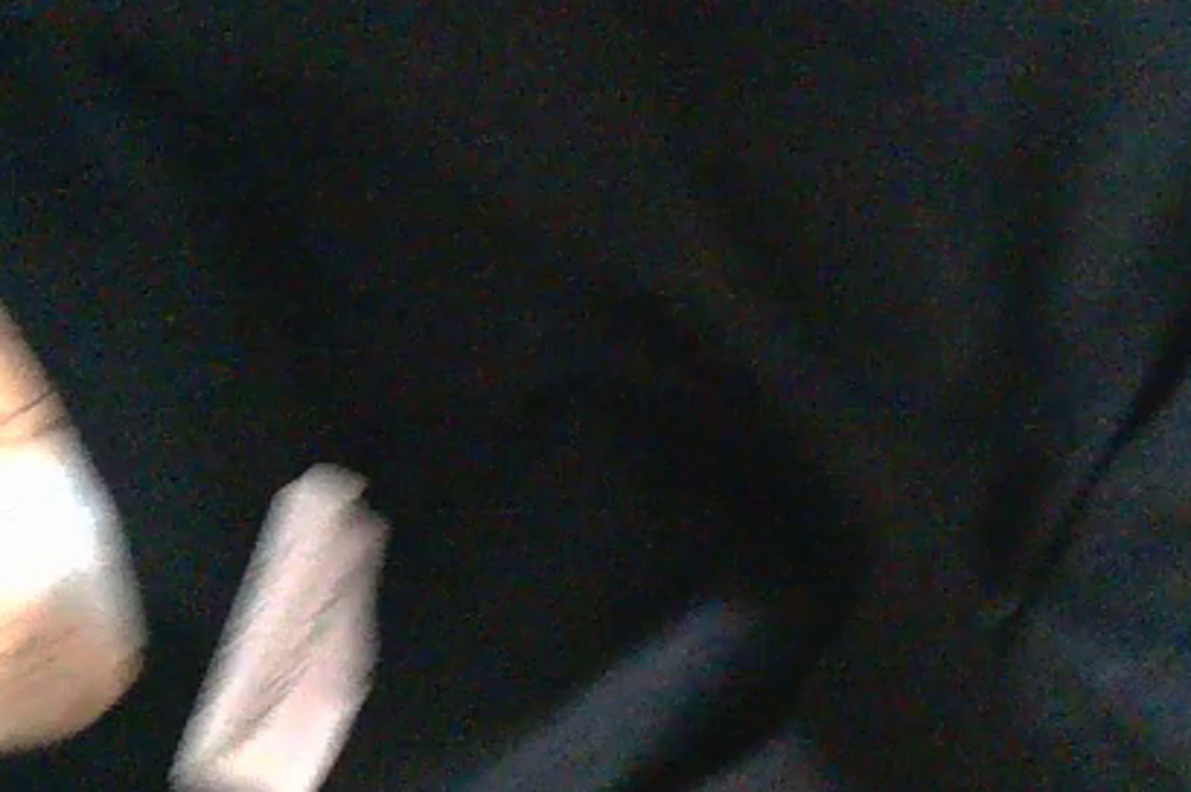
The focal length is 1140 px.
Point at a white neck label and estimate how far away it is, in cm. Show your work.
Location: (283, 653)
Edge pixels: (225, 623), (372, 679)
Size in pixels = √((372 − 225)² + (679 − 623)²) = 157 px
Actual size ≈ 1.8 cm
Distance from the camera = focal length × actual size ÷ size in pixels = 1140 × 1.8 ÷ 157 = 13.1 cm
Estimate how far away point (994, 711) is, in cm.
12.5
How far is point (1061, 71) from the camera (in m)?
0.117
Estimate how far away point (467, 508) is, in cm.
12.7
